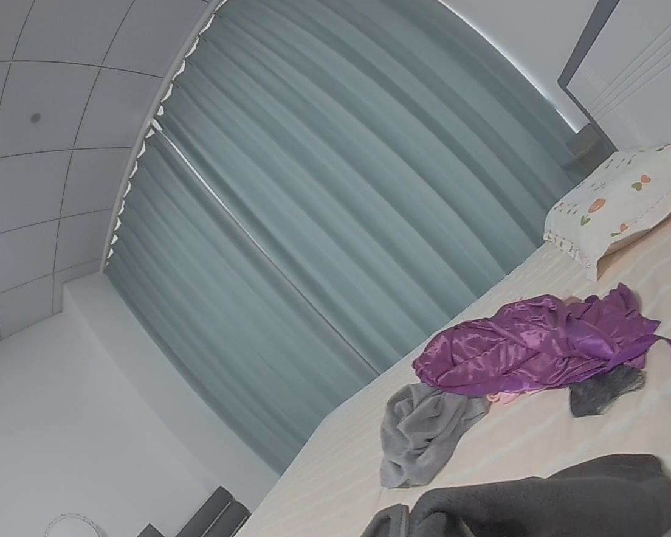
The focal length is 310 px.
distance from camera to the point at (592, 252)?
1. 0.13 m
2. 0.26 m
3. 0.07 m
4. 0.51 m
4. 0.51 m
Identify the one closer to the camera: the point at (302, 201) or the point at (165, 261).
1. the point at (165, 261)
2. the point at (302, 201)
2. the point at (302, 201)
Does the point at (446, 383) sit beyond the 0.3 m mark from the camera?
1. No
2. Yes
2. Yes
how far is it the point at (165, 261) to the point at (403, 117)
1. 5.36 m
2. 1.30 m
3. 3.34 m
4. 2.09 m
4. 2.09 m
